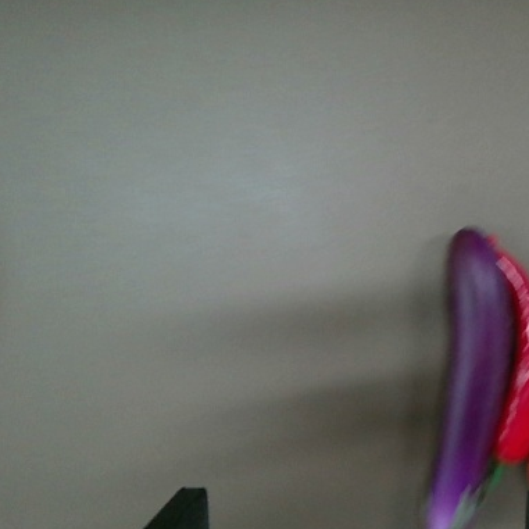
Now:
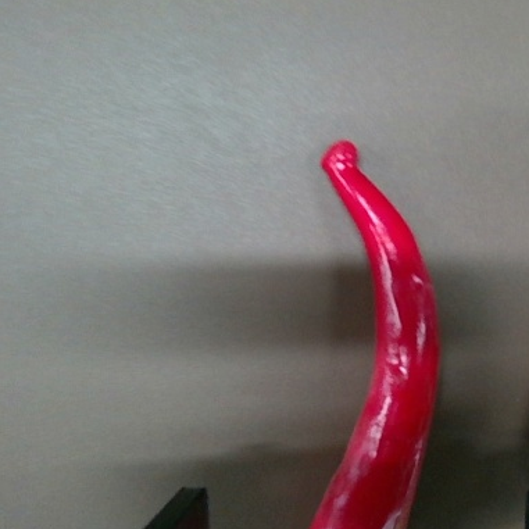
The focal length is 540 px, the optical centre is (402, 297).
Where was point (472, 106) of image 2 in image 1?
out of view
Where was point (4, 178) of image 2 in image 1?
[345, 272]
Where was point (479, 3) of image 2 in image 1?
out of view
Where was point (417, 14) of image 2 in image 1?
[514, 166]
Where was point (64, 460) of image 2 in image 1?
[379, 397]
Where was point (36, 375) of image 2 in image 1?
[364, 359]
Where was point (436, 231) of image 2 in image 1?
out of view
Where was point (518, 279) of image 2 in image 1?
out of view
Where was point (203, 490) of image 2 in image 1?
on the gripper
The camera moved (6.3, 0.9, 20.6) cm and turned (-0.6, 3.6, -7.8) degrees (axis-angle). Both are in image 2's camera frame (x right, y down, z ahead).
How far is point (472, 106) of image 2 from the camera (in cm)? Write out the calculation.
Match in image 1: out of view, so can't triangulate
Depth ≈ 19.0 cm
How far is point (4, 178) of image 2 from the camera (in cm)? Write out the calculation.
Match in image 1: (345, 272)
Lens distortion: small
Corrected for the turn = (345, 272) rotated by (0.6, -3.6, 7.8) degrees = (315, 256)
Shift in x = 315 − 4 = 311 px
Pixels from centre = 315 − 402 = -87 px
Depth = (focal length × move right − pixels from centre × move ahead) / shift = (540 × 6.3 − (-87) × 20.6) / 311 = (3402 − (-1792.2)) / 311 = 5194.2 / 311 = 16.7 cm
